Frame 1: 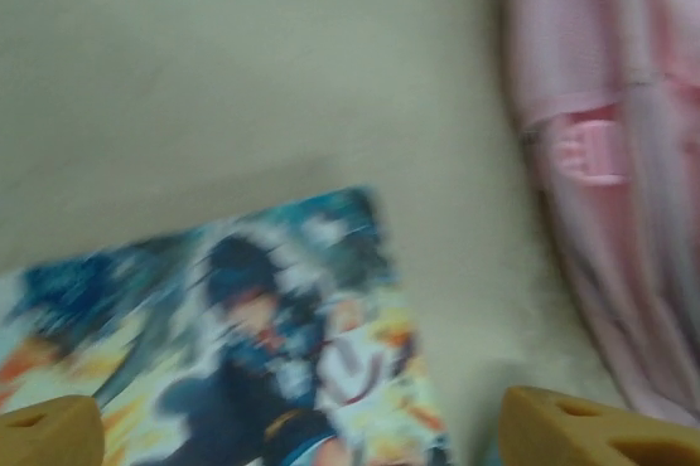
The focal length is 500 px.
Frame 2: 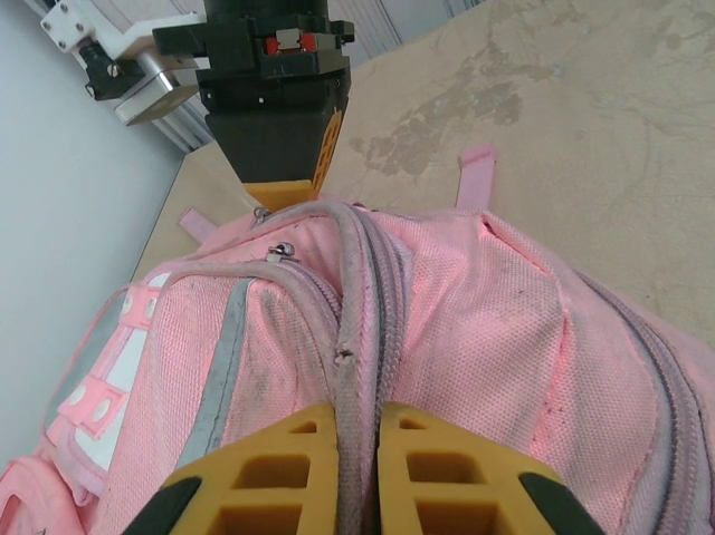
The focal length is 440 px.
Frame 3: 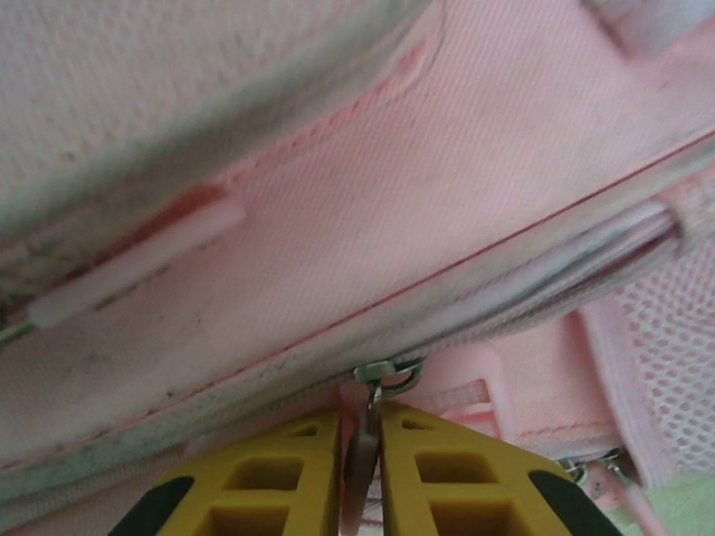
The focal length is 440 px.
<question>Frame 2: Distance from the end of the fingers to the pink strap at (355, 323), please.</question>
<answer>2.3 cm, roughly.</answer>
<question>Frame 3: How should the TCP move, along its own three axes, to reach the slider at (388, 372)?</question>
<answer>It's 0.5 cm right, 1.7 cm up and 0.2 cm back.</answer>
